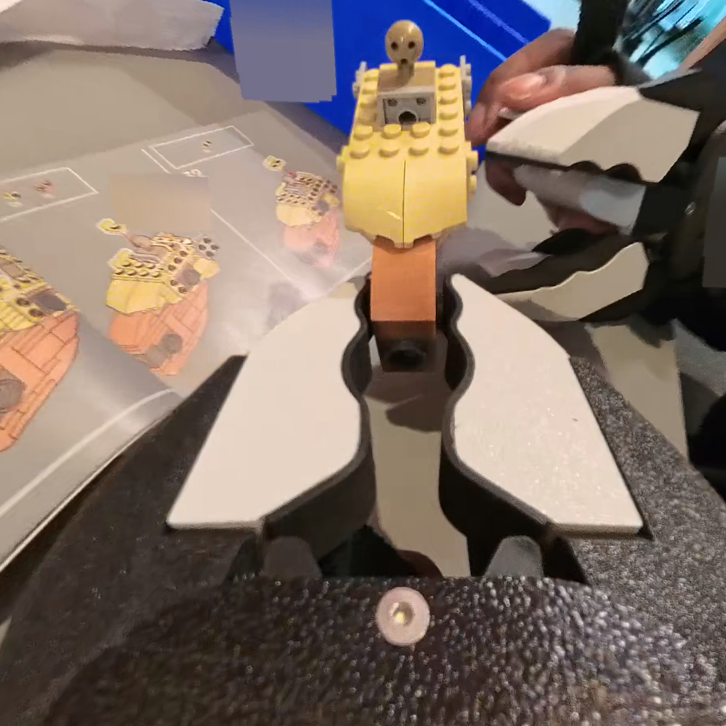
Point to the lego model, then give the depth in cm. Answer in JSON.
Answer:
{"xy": [404, 169], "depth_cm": 10.8}

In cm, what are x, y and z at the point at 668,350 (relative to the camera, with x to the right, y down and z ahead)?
(25.9, -1.1, 34.3)

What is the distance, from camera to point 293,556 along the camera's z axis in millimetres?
62

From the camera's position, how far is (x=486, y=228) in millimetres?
320

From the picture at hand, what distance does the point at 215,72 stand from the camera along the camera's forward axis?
282 mm

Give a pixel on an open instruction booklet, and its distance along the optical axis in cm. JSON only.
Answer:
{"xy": [29, 304], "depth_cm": 13.2}

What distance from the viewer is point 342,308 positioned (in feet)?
0.357

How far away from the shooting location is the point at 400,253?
0.109 meters

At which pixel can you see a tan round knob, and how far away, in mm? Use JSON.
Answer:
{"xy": [402, 44], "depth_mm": 103}

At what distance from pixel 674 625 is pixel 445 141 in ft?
0.351

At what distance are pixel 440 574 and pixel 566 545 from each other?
0.427 feet

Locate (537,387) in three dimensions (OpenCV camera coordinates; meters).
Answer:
(0.035, 0.004, 0.084)

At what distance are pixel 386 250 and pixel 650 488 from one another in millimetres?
76

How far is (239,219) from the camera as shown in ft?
0.731

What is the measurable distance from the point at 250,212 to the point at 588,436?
0.669 ft

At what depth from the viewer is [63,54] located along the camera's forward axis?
0.236m

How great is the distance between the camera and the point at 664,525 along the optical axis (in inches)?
2.39

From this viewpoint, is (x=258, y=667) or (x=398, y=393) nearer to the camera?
(x=258, y=667)

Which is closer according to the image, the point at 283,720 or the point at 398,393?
the point at 283,720
